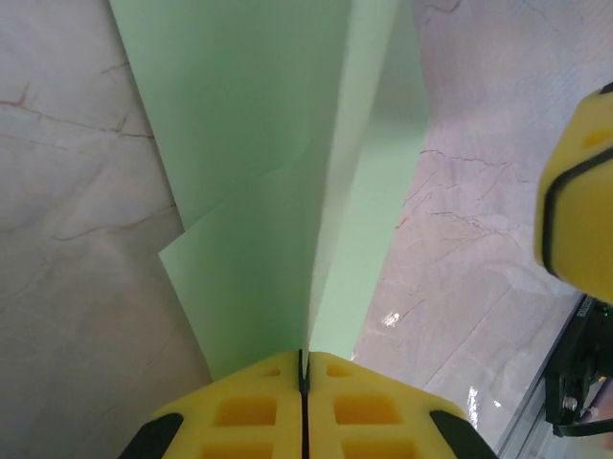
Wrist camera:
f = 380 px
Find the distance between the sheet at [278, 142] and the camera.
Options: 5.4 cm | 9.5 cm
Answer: 9.5 cm
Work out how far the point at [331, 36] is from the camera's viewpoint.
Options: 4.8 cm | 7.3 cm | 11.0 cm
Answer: 11.0 cm
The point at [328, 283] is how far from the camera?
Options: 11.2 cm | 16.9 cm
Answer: 11.2 cm
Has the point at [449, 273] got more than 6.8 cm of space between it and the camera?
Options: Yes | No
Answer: Yes
